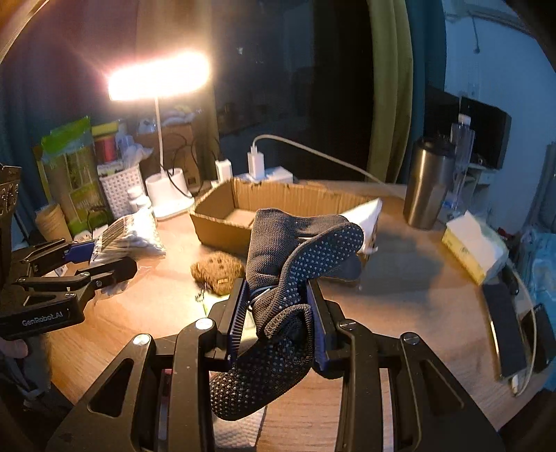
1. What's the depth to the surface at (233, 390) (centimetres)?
7.8 cm
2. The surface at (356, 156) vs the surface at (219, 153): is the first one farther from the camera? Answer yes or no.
Yes
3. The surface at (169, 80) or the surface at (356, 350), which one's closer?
The surface at (356, 350)
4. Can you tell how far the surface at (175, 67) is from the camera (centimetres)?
22.1 cm
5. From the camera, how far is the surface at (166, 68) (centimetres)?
21.4 cm
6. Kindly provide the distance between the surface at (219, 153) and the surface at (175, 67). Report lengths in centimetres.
37.5 cm
